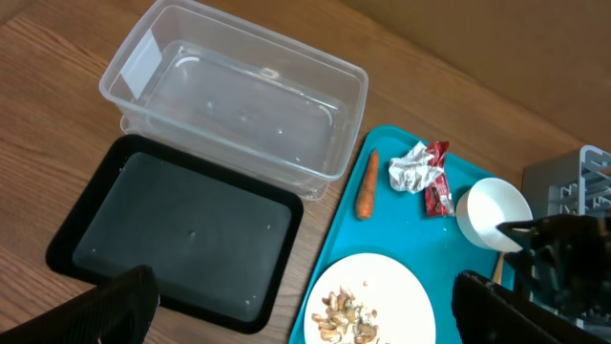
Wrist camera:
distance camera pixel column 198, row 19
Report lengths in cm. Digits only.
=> 44.6
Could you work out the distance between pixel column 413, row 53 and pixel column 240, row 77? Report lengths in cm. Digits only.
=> 36.2
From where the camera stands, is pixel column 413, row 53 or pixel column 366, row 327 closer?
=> pixel column 366, row 327
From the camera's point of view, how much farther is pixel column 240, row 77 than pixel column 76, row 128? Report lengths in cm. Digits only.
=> 8.6
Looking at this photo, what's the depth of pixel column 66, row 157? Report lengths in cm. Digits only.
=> 41.9
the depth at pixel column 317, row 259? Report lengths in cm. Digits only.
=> 45.0
